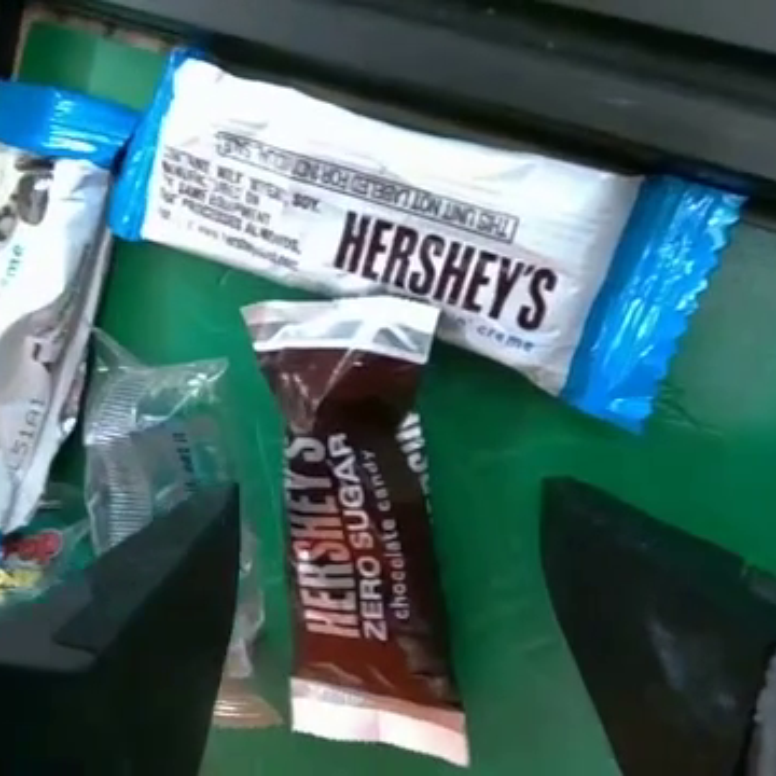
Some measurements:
Should a rope on the white-and-blue wrapper be pulled leftwards to centre it in the frame?
=> No
If the arm must grab whichever item is horizontally nearer the left edge of the image, which does it take, the white bar at 378,227 or the white-and-blue wrapper?
=> The white-and-blue wrapper
